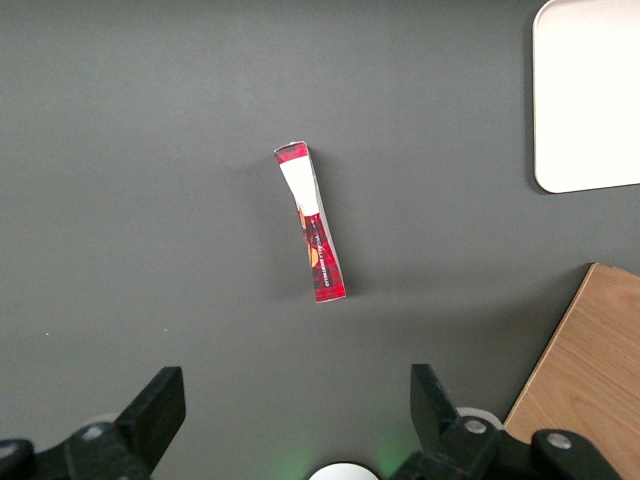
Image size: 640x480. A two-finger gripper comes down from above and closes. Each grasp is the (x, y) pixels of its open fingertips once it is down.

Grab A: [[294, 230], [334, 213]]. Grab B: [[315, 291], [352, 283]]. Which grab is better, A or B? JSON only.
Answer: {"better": "A", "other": "off_balance"}

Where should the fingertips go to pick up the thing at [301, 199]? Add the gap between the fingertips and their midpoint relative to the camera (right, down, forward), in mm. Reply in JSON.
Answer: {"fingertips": [[295, 225], [331, 215]], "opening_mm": 52, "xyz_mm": [-12, -34, 536]}

